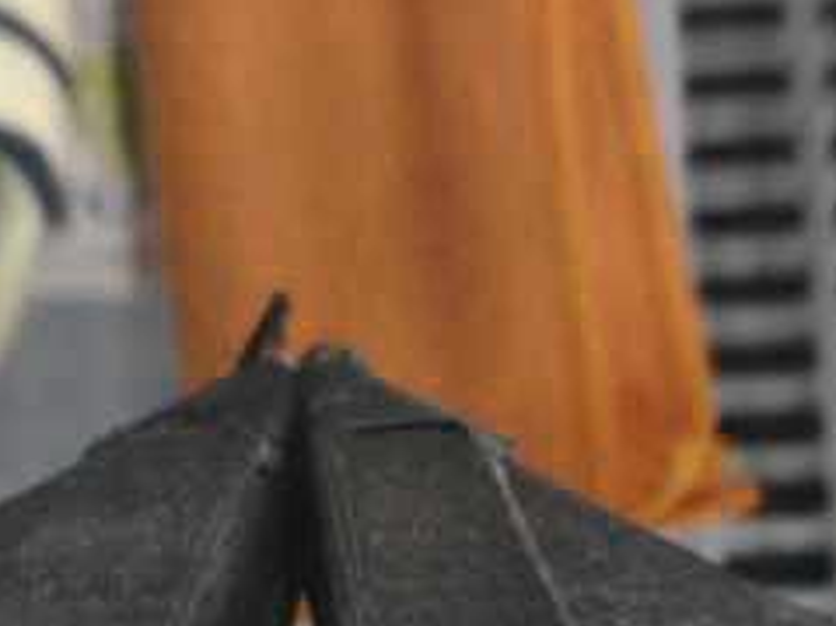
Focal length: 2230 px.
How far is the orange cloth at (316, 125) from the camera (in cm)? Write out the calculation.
True size: about 8.7 cm
Opposite edges: (137, 160), (648, 62)
Apparent size = sqrt((648 - 137)^2 + (160 - 62)^2) = 520 px
Depth = focal length * true size / apparent size = 2230 * 8.7 / 520 = 37.3 cm
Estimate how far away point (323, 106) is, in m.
0.357
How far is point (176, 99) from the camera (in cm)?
36.4
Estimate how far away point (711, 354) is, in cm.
46.6
